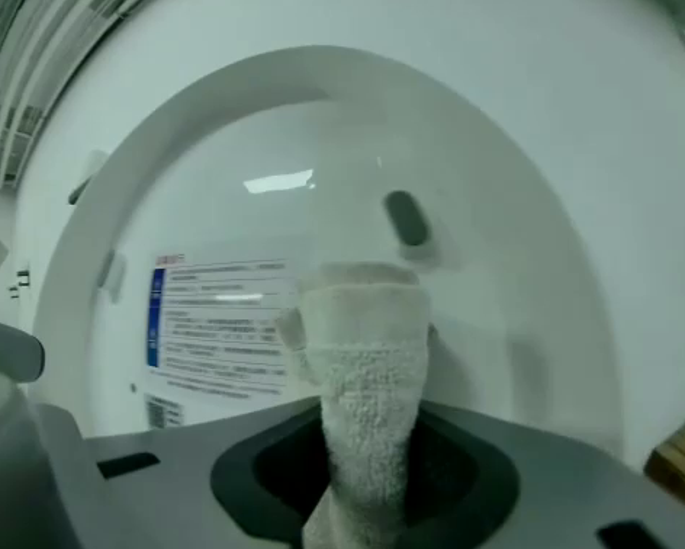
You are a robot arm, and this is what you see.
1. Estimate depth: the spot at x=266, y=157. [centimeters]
16.3
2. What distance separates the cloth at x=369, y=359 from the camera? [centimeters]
6.9
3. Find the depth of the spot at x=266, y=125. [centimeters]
17.3
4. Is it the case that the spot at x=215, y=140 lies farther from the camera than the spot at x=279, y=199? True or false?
true
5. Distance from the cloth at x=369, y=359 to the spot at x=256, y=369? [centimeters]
9.1
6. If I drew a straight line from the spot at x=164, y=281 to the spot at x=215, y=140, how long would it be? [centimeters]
13.5
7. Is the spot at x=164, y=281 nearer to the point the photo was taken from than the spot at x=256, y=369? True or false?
false
